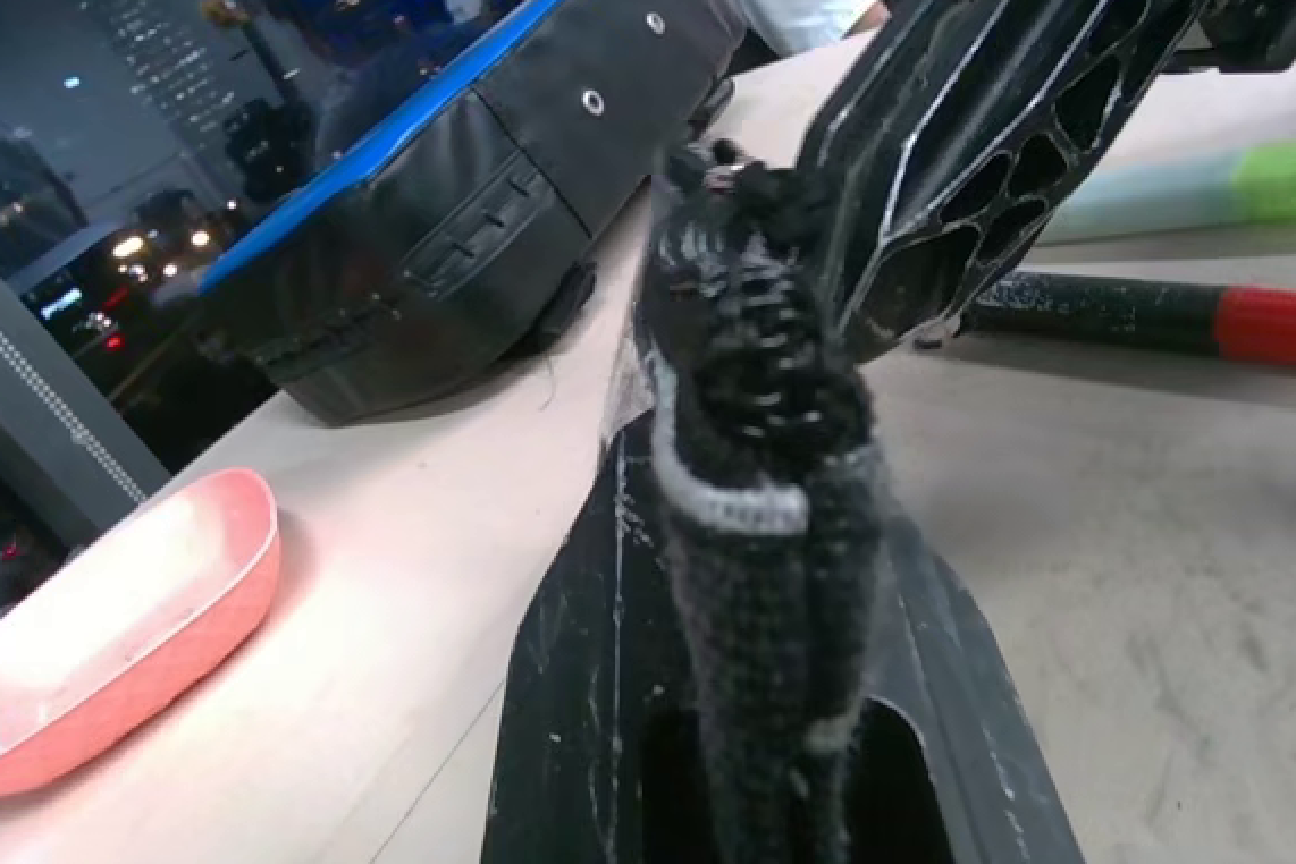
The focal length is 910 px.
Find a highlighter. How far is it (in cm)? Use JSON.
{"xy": [1244, 182], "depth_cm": 26.0}
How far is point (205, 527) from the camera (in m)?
0.434
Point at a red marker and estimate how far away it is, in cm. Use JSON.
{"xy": [1176, 314], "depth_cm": 22.9}
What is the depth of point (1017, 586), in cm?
19.6
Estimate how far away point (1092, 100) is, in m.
0.107
